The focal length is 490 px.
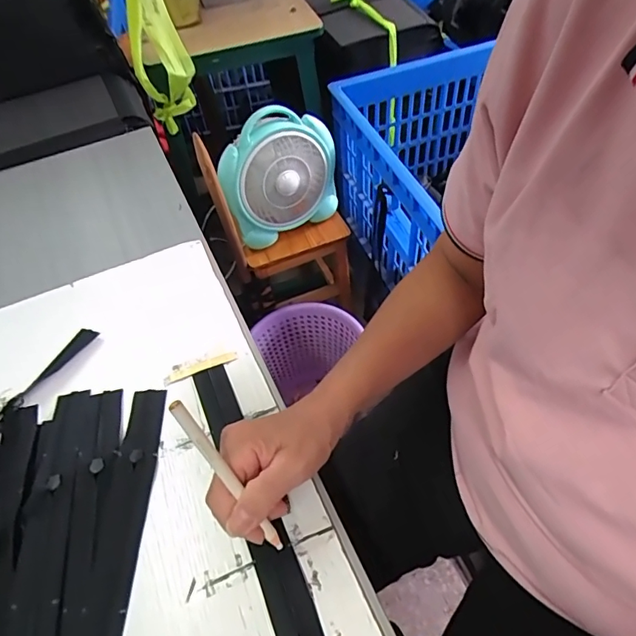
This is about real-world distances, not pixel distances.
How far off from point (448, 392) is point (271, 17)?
0.826 m

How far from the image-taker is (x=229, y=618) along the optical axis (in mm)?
339

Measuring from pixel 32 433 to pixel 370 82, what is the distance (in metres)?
0.974

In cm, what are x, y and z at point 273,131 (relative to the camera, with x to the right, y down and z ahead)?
(-8.0, -33.4, 87.6)

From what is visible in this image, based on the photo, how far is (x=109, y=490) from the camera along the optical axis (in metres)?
0.392

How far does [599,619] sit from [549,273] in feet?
0.863

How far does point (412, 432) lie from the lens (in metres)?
0.492

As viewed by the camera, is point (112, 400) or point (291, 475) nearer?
point (291, 475)

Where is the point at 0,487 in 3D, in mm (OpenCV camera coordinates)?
(-254, 136, 391)

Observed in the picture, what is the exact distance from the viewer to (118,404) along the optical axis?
1.481 ft

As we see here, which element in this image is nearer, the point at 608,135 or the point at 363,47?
the point at 608,135

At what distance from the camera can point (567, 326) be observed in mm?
264

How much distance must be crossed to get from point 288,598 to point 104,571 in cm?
13.6

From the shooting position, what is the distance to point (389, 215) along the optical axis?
1005 millimetres

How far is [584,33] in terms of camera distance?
0.224 metres

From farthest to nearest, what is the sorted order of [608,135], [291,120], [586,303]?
[291,120], [586,303], [608,135]

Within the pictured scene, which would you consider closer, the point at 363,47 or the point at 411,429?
the point at 411,429

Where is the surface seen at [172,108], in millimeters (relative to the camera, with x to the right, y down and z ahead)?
(-273, -392, 914)

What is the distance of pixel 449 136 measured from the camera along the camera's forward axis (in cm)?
125.6

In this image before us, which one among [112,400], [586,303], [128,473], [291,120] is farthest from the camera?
[291,120]

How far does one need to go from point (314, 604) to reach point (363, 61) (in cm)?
108.2

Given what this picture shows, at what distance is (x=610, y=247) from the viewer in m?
0.237
